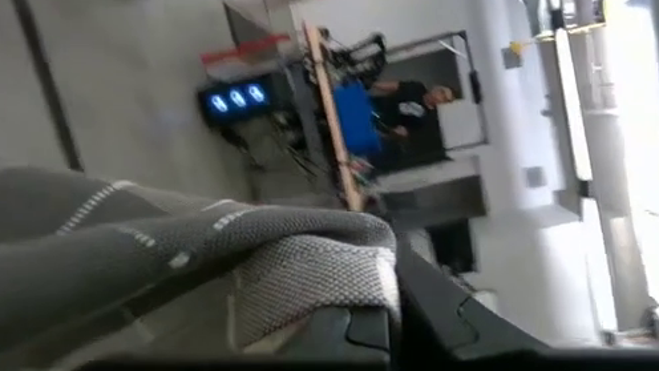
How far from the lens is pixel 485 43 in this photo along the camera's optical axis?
3.715 meters

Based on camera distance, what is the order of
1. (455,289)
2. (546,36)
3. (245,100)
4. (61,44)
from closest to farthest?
(455,289) < (61,44) < (245,100) < (546,36)

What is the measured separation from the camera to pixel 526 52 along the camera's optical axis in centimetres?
369.4

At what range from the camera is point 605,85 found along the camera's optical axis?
3.515 m

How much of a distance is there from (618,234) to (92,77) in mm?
4022

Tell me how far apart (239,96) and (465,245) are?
6.163 feet

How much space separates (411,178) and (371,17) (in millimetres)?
1454

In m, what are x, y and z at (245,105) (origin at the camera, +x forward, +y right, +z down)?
(2.518, -0.486, -0.462)

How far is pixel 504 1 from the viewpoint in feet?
12.036

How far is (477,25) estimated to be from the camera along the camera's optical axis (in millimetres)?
3705

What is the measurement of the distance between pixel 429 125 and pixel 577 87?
135.8cm

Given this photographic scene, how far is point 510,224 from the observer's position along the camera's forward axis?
3795mm

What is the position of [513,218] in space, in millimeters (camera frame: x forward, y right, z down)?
(3796, 1660, 299)

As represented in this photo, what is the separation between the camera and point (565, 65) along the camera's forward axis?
349.3cm

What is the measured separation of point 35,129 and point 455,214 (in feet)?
8.184

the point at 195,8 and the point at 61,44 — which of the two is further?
the point at 195,8

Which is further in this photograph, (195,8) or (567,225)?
(567,225)

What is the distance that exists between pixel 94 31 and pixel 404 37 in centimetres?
264.2

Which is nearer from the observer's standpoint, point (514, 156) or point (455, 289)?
point (455, 289)

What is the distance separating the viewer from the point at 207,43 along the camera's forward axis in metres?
2.613

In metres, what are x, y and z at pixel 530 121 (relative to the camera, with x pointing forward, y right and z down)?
(3.769, 1.801, -0.570)

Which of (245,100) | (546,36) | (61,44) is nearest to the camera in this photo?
(61,44)

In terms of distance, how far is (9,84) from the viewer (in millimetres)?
1346
